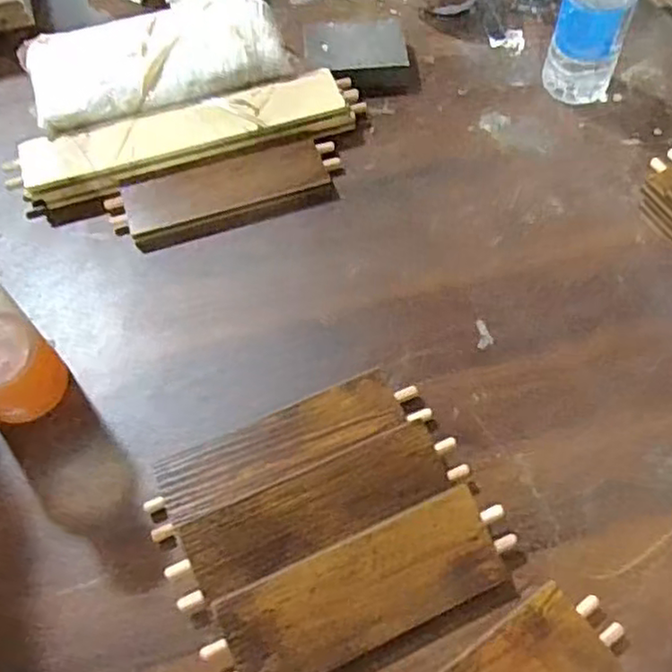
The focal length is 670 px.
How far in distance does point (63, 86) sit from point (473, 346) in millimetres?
408

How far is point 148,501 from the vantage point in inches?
17.74

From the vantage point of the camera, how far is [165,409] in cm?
49.0

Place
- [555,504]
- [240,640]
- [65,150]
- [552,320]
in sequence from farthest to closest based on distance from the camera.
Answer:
[65,150] → [552,320] → [555,504] → [240,640]

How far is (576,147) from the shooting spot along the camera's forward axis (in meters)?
0.61

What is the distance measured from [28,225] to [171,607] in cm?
35.1

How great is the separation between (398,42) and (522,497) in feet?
1.45

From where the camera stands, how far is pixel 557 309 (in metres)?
0.53

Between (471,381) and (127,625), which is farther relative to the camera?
(471,381)

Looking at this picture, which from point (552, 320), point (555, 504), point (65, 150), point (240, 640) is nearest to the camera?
point (240, 640)

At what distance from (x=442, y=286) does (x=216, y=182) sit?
0.21 meters

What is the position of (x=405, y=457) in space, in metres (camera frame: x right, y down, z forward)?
(0.047, 0.082, 0.451)

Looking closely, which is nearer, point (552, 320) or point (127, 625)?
point (127, 625)

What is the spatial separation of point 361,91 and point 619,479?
413mm

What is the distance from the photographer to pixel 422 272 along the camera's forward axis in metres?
0.55

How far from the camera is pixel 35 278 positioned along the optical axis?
55.5 centimetres

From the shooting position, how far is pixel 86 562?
1.457 ft

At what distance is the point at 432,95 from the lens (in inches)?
25.39

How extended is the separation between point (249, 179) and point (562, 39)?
11.92 inches

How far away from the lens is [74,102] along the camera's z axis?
0.57 m

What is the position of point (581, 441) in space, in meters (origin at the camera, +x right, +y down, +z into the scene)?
(0.178, 0.077, 0.481)

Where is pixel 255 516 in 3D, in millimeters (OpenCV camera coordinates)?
(-52, 117, 431)

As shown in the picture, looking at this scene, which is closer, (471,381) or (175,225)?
(471,381)
